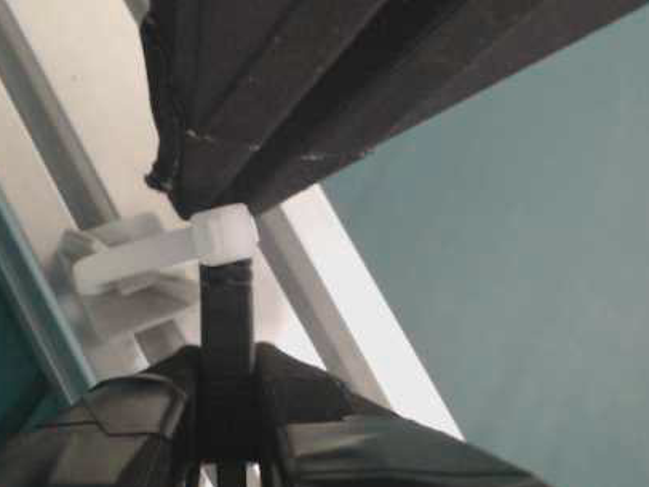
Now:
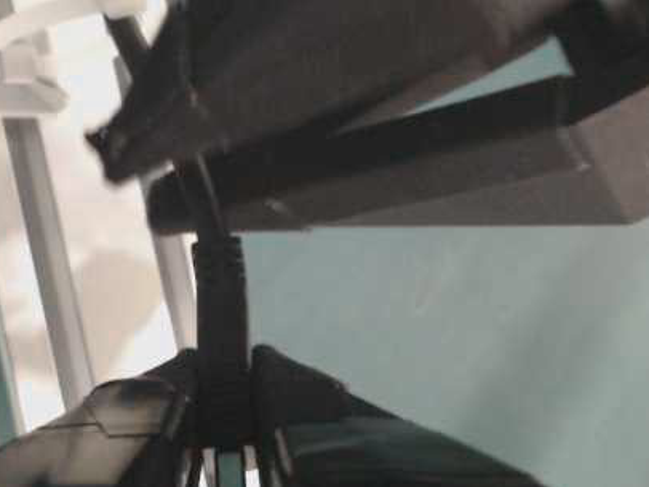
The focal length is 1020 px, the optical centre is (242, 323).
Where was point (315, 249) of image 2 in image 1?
[556, 312]
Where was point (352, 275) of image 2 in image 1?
[612, 326]
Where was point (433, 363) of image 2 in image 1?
out of view
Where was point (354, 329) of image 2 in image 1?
[635, 392]
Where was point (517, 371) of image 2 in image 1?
out of view
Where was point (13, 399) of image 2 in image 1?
out of view
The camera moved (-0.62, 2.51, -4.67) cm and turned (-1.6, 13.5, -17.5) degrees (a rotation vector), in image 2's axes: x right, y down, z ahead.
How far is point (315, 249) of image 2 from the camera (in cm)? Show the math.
Match in image 1: (556, 312)
Lens distortion: small
Without the rotation = (556, 312) rotated by (1.6, -13.5, 17.5) degrees = (303, 340)
Shift in y = 340 − 249 = 91 px
Pixels from centre = 340 − 323 = 17 px
Depth = (focal length × move down − pixels from centre × move ahead) ÷ shift = (1020 × 2.51 − 17 × (-4.67)) ÷ 91 = (2560.2 − (-79.39)) ÷ 91 = 2639.59 ÷ 91 = 29.0 cm
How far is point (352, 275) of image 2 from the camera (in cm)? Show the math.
Match in image 1: (612, 326)
Lens distortion: small
Without the rotation = (612, 326) rotated by (1.6, -13.5, 17.5) degrees = (348, 368)
Shift in y = 368 − 275 = 93 px
Pixels from centre = 368 − 323 = 45 px
Depth = (focal length × move down − pixels from centre × move ahead) ÷ shift = (1020 × 2.51 − 45 × (-4.67)) ÷ 93 = (2560.2 − (-210.15)) ÷ 93 = 2770.35 ÷ 93 = 29.8 cm
